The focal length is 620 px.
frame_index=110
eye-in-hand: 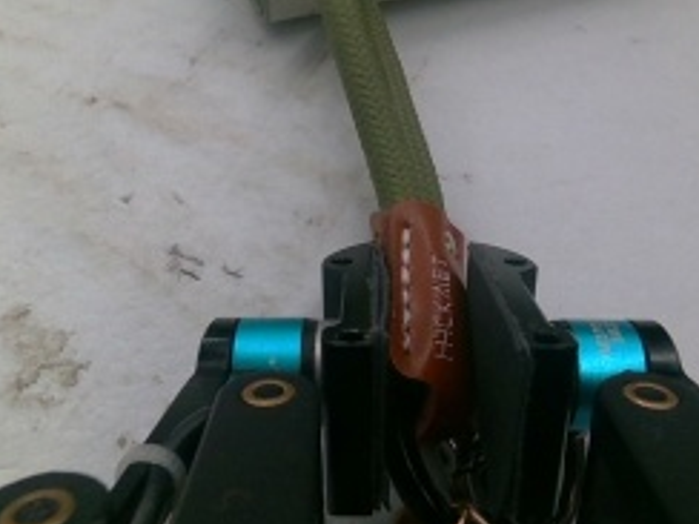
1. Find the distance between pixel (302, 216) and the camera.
5.1 inches
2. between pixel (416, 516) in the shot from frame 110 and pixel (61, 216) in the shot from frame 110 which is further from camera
Pixel (61, 216) in the shot from frame 110
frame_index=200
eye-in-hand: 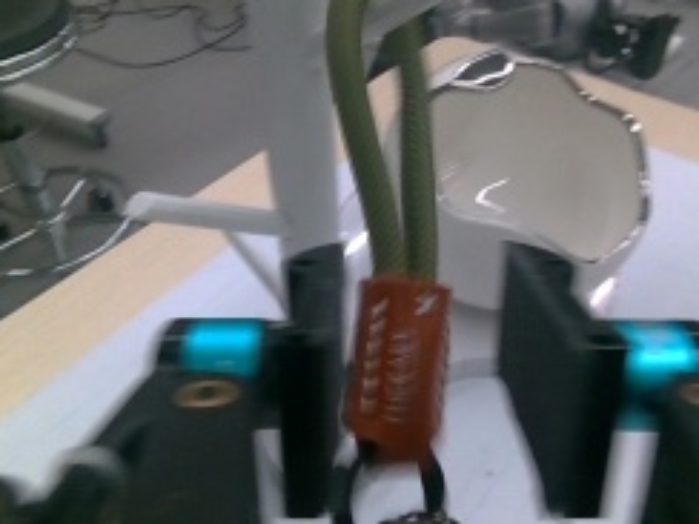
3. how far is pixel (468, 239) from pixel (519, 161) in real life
3.9 inches
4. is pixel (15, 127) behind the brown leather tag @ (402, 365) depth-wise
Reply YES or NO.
YES
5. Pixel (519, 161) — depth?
13.6 inches
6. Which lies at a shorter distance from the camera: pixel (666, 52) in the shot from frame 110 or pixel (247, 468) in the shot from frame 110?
Pixel (247, 468) in the shot from frame 110
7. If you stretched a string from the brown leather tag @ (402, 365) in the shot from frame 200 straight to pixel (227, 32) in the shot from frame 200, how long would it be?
84.6 inches
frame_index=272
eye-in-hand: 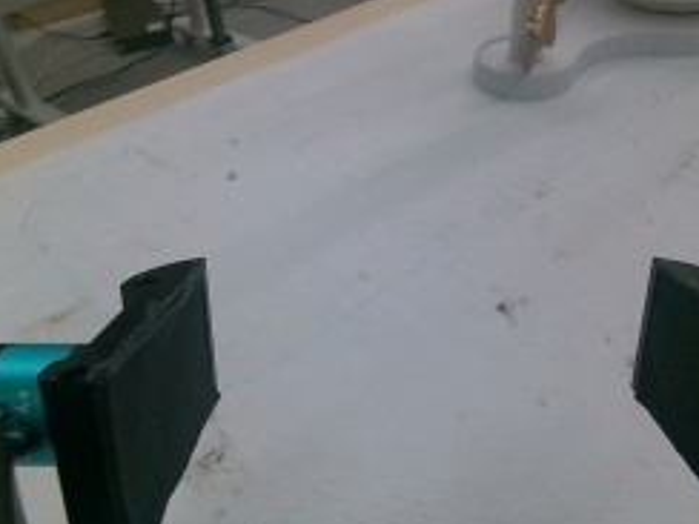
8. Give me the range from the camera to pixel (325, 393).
8.4 inches
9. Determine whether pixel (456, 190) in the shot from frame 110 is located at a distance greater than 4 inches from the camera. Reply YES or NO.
YES
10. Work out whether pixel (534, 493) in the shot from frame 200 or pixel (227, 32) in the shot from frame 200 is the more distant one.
Pixel (227, 32) in the shot from frame 200
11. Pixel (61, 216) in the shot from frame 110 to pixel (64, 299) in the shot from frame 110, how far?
0.8 inches
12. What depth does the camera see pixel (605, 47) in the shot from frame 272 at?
14.8 inches
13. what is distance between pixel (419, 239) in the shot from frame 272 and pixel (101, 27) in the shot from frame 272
86.6 inches
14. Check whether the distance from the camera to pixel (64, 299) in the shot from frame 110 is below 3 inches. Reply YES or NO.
NO
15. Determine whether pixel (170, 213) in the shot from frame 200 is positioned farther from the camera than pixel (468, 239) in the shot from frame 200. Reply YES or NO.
NO
